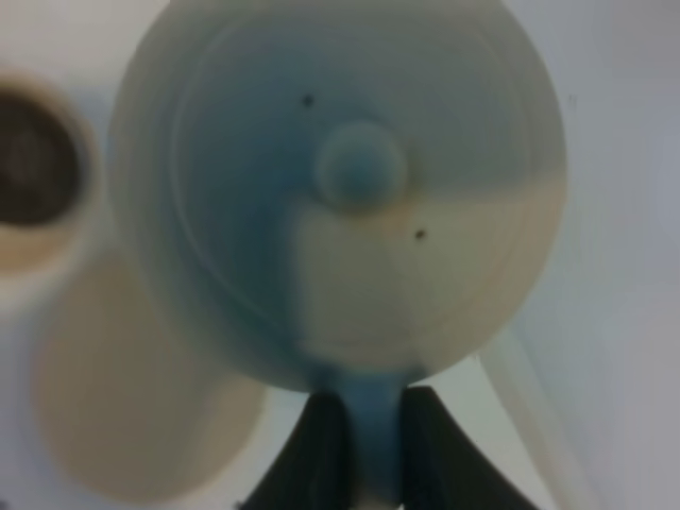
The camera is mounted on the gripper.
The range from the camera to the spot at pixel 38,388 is 247 millimeters.
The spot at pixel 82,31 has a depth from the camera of 267 millimeters.
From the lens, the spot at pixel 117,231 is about 272 millimeters away.
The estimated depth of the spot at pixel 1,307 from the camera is 243 millimeters.
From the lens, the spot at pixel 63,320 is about 254 millimeters away.
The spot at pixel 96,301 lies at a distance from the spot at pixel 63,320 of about 14 millimeters.
